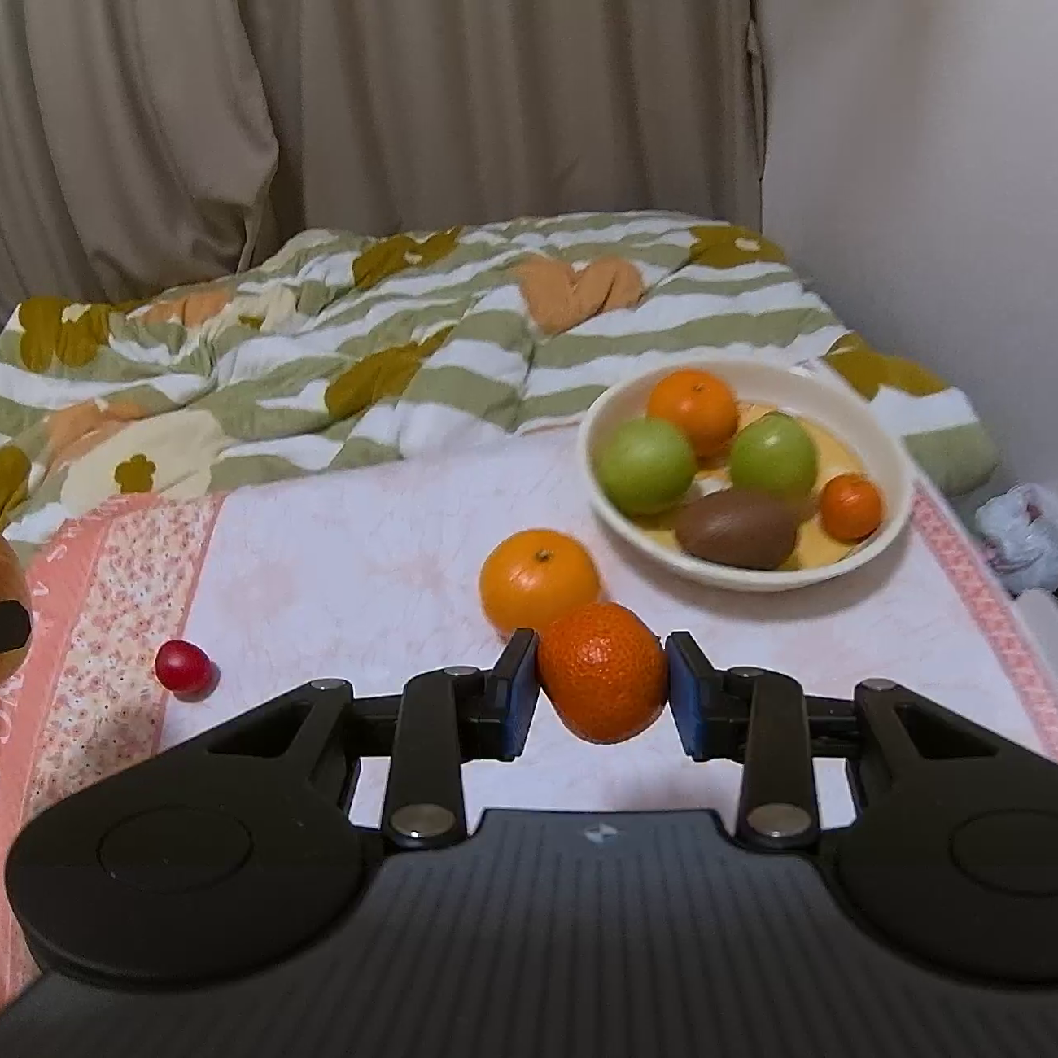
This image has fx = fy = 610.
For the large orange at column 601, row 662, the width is 1.1 inches.
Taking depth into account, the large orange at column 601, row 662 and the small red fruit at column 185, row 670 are 10.3 inches apart.
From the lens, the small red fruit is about 10.2 inches away.
